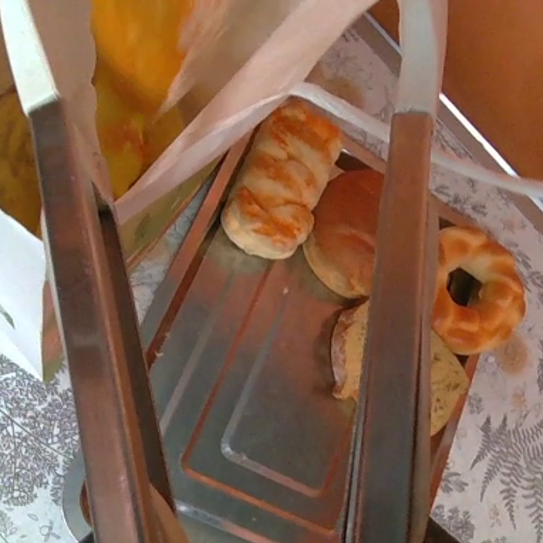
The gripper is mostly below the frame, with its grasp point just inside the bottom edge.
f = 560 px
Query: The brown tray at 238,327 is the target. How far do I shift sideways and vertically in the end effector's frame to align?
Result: left 1.2cm / down 9.5cm
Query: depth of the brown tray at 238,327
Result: 39.6cm
